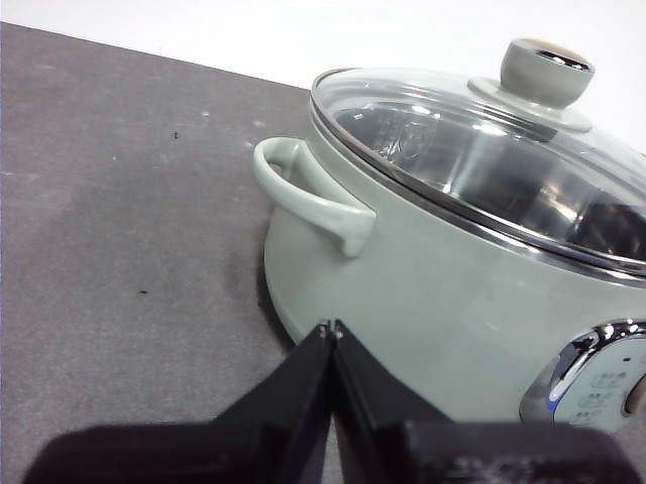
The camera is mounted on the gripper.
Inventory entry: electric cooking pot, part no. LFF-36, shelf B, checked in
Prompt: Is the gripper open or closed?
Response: The gripper looks closed, with its finger tips together.

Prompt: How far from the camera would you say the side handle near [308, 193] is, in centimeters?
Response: 20.7 cm.

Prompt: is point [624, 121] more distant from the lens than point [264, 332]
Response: Yes.

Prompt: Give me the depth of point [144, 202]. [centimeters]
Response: 37.5 cm.

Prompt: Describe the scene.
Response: A pale greenish-grey pot with a clear lid sits on a dark grey surface. It has a handle on its side, a knob on the lid and a control panel on the front. Dark gripper fingers reach in from the bottom of the view.

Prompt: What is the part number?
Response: LFF-36

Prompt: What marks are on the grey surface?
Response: A few small dark specks

